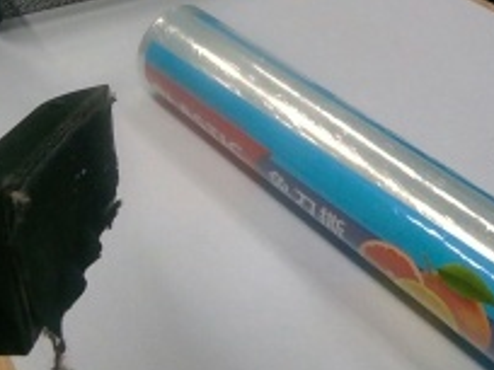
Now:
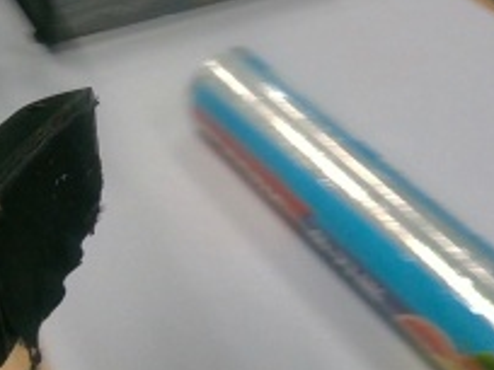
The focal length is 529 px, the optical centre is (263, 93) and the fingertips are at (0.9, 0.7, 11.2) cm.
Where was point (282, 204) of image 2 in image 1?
[238, 150]
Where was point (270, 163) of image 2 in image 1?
[226, 111]
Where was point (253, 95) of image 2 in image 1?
[206, 48]
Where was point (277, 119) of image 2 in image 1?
[232, 69]
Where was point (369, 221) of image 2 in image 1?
[333, 158]
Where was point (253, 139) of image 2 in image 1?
[208, 90]
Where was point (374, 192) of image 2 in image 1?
[338, 132]
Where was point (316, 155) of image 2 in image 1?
[274, 100]
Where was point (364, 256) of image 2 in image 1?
[327, 192]
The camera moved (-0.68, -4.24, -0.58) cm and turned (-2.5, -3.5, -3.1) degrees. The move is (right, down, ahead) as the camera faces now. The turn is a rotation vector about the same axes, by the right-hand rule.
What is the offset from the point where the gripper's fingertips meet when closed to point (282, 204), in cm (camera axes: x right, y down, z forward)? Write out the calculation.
Same point in image 1: (238, 150)
Lens distortion: small
With the camera's turn undone = (238, 150) rotated by (2.5, 3.5, 3.1) degrees = (268, 126)
Disparity in y = 126 - 204 = -78 px
Pixels from centre = 126 - 93 = 33 px
Depth = (focal length * move down - pixels from centre * move ahead) / disparity = (529 * (-4.24) - 33 * (-0.58)) / (-78) = (-2242.96 - (-19.14)) / (-78) = -2223.82 / (-78) = 28.5 cm
Right of the camera = (x - centre x) * depth / focal length = (282 - 263) * 28.5 / 529 = 1.0 cm
Down from the camera = (y - centre y) * depth / focal length = (204 - 93) * 28.5 / 529 = 6.0 cm
Offset = (right, down, depth) - fingertips = (1.0, 6.0, 28.5) - (0.9, 0.7, 11.2) = (0.1, 5.3, 17.3) cm
Would closing now pinch that exact spot? no
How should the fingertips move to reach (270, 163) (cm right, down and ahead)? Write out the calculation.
Same point in image 1: (226, 111)
Lens distortion: small
With the camera's turn undone = (226, 111) rotated by (2.5, 3.5, 3.1) degrees = (258, 87)
Disparity in y = 87 - 163 = -76 px
Pixels from centre = 87 - 93 = -6 px
Depth = (focal length * move down - pixels from centre * move ahead) / disparity = (529 * (-4.24) - (-6) * (-0.58)) / (-76) = (-2242.96 - 3.48) / (-76) = -2246.44 / (-76) = 29.6 cm
Right of the camera = (x - centre x) * depth / focal length = (270 - 263) * 29.6 / 529 = 0.4 cm
Down from the camera = (y - centre y) * depth / focal length = (163 - 93) * 29.6 / 529 = 3.9 cm
Offset = (right, down, depth) - fingertips = (0.4, 3.9, 29.6) - (0.9, 0.7, 11.2) = (-0.5, 3.2, 18.4) cm
Would closing now pinch that exact spot? no
